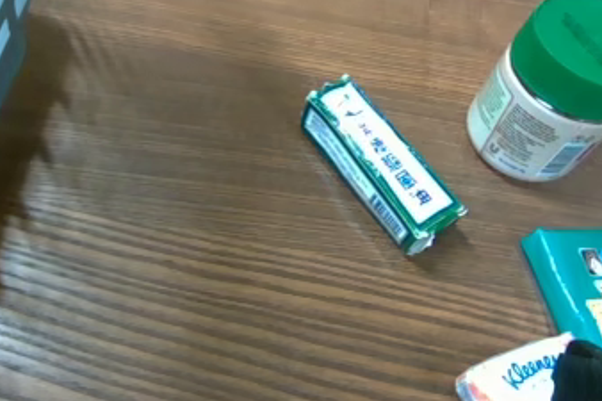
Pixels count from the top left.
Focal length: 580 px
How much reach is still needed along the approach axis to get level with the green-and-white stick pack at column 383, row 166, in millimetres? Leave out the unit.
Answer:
189
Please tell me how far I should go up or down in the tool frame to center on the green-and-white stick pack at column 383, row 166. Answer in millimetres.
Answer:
53 down
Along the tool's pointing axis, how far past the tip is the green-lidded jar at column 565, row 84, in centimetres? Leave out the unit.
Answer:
18.4
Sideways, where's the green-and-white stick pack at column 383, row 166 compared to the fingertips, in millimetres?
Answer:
62 right
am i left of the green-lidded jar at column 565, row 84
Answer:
yes
